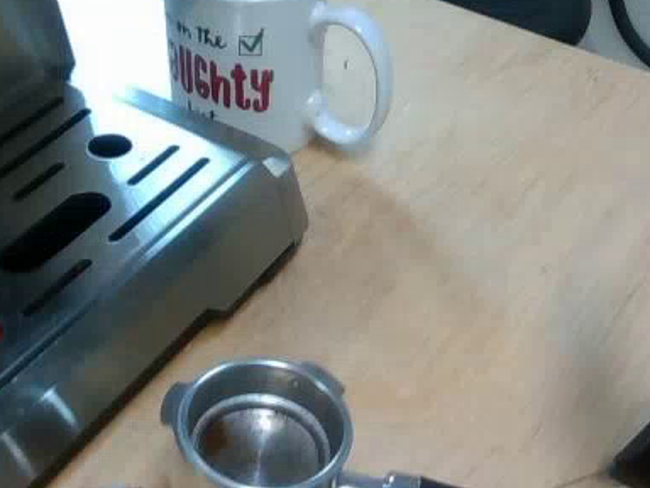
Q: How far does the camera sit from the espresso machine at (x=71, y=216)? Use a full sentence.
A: The image puts the espresso machine at (x=71, y=216) at a depth of 43.7 centimetres.
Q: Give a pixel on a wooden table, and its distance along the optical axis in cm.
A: (x=547, y=234), 52.6 centimetres
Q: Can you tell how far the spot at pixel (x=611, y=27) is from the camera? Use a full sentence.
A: The range from the camera to the spot at pixel (x=611, y=27) is 151.4 centimetres.
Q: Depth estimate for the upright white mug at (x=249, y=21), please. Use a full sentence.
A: The z-distance from the camera to the upright white mug at (x=249, y=21) is 50.0 centimetres.
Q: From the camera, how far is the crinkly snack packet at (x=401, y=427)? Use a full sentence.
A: This photo doesn't show any crinkly snack packet.
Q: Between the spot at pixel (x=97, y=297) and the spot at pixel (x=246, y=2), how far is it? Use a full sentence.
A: The actual distance between the spot at pixel (x=246, y=2) and the spot at pixel (x=97, y=297) is close to 17.2 centimetres.
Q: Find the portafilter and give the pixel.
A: (x=261, y=444)
